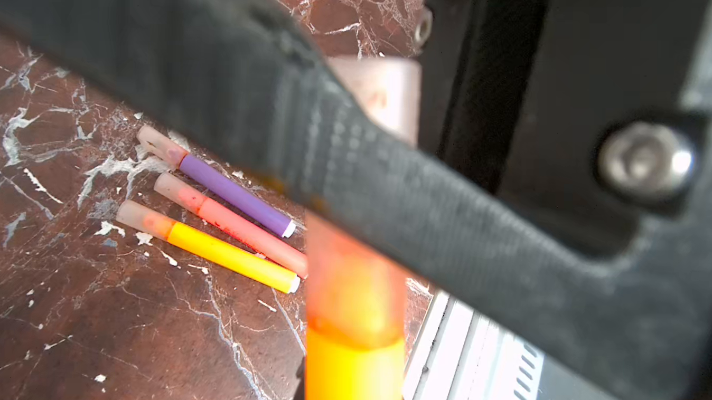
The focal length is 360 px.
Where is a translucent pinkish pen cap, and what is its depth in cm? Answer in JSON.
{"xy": [153, 141], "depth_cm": 27.2}
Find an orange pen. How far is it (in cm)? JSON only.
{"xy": [175, 189], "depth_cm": 26.3}
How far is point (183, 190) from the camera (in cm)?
26.5
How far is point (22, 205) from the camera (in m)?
0.231
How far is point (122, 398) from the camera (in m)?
0.215
